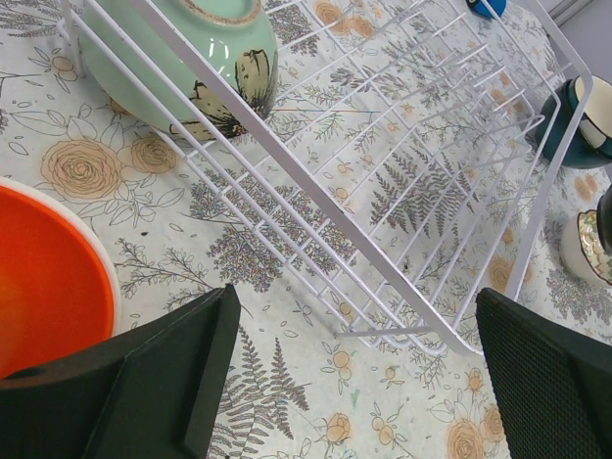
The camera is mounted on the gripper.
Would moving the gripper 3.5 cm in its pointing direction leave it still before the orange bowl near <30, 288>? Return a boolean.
false
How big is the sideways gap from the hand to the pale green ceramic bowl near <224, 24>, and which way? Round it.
left 7 cm
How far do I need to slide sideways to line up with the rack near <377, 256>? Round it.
right 1 cm
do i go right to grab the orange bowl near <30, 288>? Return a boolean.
false
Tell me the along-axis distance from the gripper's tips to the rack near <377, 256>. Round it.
4 cm
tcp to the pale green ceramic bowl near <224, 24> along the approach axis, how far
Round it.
15 cm
